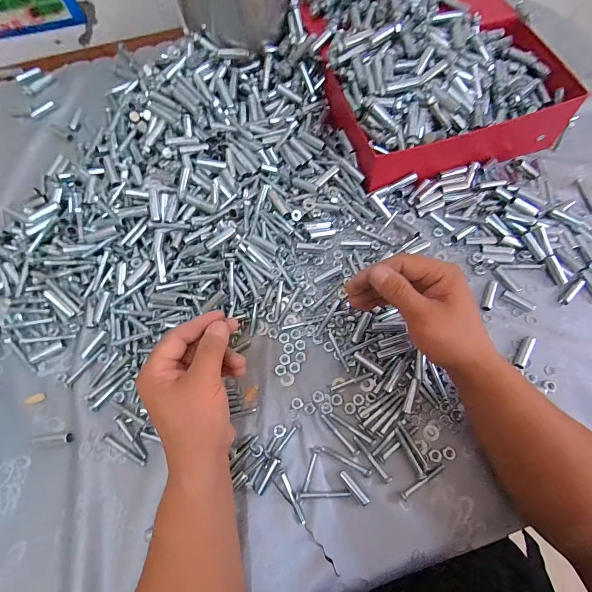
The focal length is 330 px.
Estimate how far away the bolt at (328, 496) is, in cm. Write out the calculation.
Endpoints: (298, 496), (351, 494)
Physical span ≈ 5.4 cm
Span in pixels = √((351 - 298)² + (496 - 494)²) = 53 px
Distance from the camera = focal length · physical span / span in pixels = 330 · 5.4 / 53 = 33.6 cm
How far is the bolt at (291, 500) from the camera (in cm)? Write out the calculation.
Endpoints: (279, 471), (306, 524)
Physical span ≈ 6.1 cm
Span in pixels = √((306 - 279)² + (524 - 471)²) = 59 px
Distance from the camera = focal length · physical span / span in pixels = 330 · 6.1 / 59 = 34.1 cm
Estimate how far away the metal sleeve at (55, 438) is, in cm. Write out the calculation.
Endpoints: (32, 438), (74, 437)
Physical span ≈ 4.5 cm
Span in pixels = √((74 - 32)² + (438 - 437)²) = 42 px
Distance from the camera = focal length · physical span / span in pixels = 330 · 4.5 / 42 = 35.4 cm
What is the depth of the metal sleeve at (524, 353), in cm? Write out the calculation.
Endpoints: (530, 336), (518, 369)
Physical span ≈ 4.1 cm
Span in pixels = √((530 - 518)² + (369 - 336)²) = 35 px
Distance from the camera = focal length · physical span / span in pixels = 330 · 4.1 / 35 = 38.7 cm
